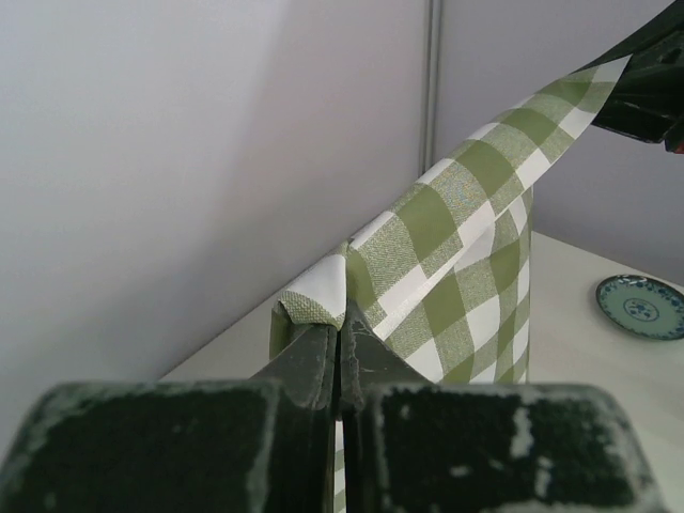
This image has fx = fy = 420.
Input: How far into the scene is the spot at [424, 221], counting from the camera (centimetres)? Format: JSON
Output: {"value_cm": 16.9}
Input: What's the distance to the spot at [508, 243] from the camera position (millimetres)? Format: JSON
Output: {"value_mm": 227}
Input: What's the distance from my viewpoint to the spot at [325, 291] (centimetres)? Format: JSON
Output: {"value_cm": 12.2}
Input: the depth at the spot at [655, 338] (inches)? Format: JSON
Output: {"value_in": 26.2}
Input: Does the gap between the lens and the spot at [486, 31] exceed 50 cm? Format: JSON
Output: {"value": true}
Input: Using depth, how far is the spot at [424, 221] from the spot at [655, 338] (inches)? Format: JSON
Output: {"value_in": 27.6}
